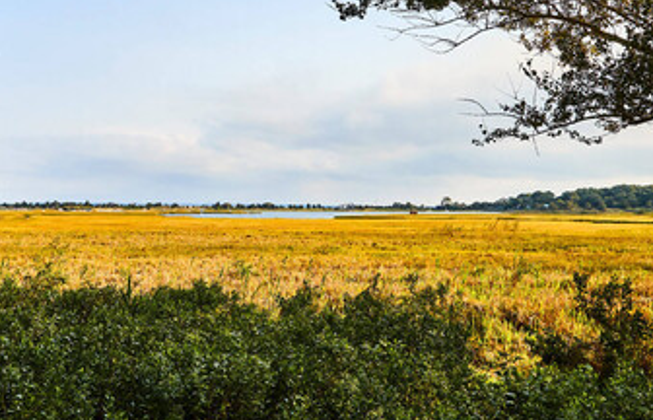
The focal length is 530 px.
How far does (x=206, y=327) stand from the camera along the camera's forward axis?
9271 millimetres

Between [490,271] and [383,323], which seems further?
[490,271]

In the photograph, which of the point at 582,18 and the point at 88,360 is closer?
the point at 88,360

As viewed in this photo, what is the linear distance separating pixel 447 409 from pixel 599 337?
812cm

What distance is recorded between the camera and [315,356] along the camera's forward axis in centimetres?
761

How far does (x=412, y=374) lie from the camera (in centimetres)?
719

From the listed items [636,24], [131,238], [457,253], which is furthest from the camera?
[131,238]

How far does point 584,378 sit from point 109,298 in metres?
10.1

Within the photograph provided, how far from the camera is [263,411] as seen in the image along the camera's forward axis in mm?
5683

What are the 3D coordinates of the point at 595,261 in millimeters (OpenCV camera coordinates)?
(16183, 2965, 34011)

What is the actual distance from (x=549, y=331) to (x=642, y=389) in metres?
6.61

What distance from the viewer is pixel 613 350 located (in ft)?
36.5

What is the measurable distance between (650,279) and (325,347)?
23.5 meters

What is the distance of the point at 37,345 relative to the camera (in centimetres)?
693

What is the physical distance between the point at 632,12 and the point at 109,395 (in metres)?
10.8

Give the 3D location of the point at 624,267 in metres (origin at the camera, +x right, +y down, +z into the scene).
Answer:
(16.38, 3.02, 31.18)

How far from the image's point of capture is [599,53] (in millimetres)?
11241

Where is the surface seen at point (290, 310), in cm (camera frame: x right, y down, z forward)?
(-87, 223, 1226)

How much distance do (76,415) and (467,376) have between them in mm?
5067

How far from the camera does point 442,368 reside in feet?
26.5

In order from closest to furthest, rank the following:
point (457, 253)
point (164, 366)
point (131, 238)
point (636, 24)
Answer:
point (164, 366) < point (636, 24) < point (457, 253) < point (131, 238)

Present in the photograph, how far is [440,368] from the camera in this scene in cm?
783
